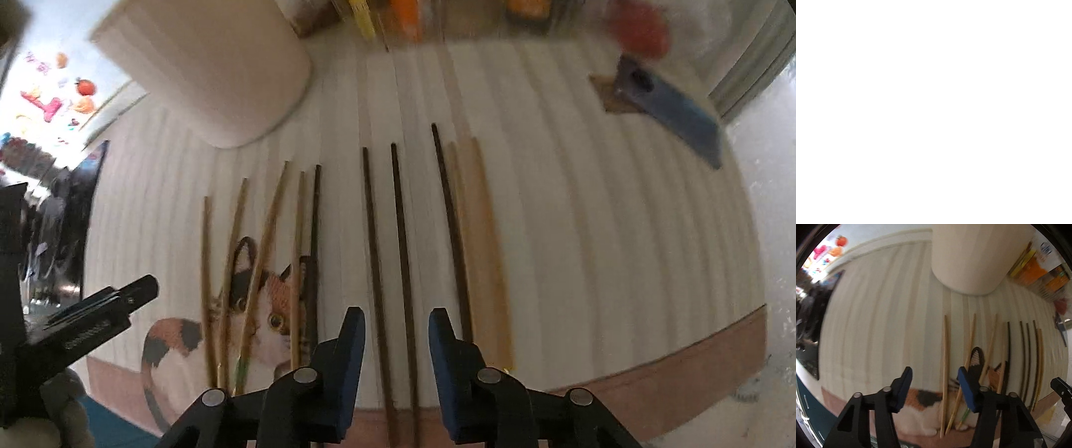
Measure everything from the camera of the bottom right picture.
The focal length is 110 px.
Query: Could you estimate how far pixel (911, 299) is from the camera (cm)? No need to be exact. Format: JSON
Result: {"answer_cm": 18}
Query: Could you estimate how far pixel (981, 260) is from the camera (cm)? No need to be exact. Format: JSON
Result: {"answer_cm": 10}
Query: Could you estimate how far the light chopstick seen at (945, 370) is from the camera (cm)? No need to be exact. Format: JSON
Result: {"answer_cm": 16}
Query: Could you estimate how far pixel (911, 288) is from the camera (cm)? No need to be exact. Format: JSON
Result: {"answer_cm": 18}
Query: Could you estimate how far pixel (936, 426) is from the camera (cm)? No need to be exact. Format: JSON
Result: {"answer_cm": 14}
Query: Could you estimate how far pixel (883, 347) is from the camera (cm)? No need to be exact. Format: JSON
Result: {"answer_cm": 16}
